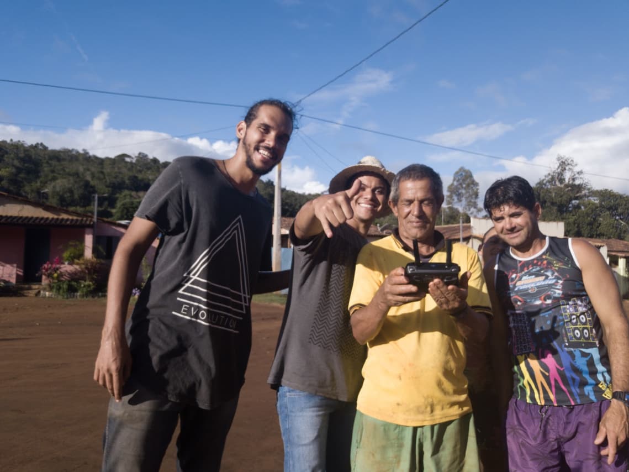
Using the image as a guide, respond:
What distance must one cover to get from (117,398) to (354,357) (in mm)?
1056

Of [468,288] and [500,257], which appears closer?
[468,288]

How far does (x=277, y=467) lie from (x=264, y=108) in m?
3.05

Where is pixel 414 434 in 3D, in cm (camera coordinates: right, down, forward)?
(42, 83, 187)

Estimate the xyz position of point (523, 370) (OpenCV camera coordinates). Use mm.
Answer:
(1045, 670, 2234)

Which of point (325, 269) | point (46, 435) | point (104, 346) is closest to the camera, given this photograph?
point (104, 346)

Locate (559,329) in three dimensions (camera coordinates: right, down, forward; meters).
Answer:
(1.19, 0.46, 2.18)

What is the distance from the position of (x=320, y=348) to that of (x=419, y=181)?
91 cm

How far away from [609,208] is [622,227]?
7.59 feet

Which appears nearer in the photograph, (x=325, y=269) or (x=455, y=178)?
(x=325, y=269)

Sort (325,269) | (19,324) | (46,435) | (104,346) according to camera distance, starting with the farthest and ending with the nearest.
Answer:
(19,324) → (46,435) → (325,269) → (104,346)

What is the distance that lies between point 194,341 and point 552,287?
68.3 inches

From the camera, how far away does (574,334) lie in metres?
2.17

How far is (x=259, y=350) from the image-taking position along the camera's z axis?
813 cm

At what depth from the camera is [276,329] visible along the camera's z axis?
33.7 feet

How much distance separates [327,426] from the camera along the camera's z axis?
2.09 metres

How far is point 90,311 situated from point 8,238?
24.0ft

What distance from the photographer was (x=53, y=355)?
7.43m

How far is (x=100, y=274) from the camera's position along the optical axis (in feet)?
56.4

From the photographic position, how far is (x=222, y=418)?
210 centimetres

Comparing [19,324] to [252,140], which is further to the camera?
[19,324]

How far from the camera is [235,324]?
6.87ft

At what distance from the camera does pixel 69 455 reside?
12.5 ft
